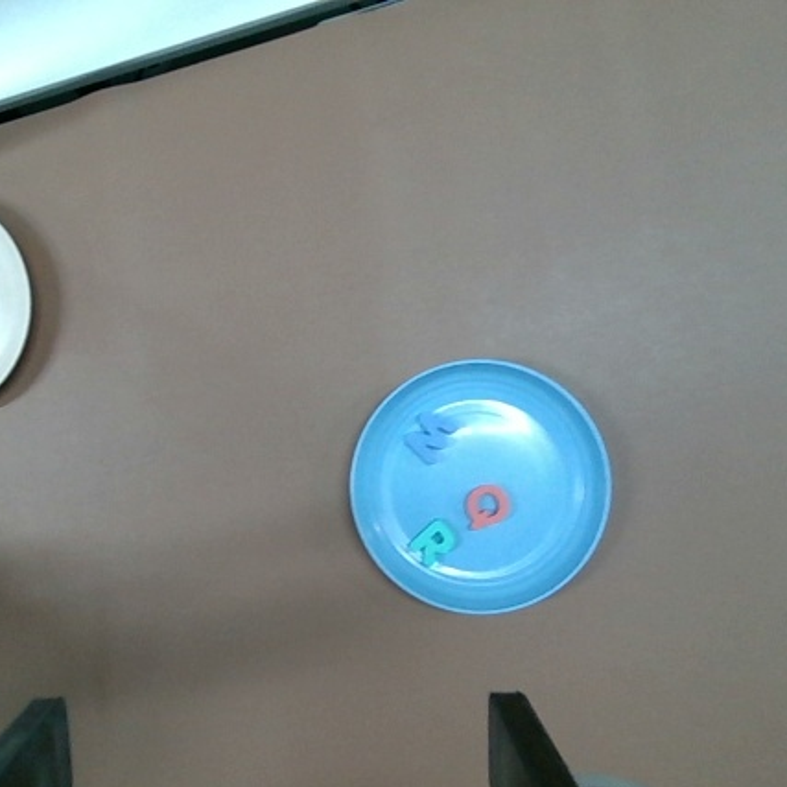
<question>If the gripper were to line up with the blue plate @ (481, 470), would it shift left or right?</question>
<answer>right</answer>
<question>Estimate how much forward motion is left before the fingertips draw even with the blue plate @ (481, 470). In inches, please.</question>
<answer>16.0 in</answer>
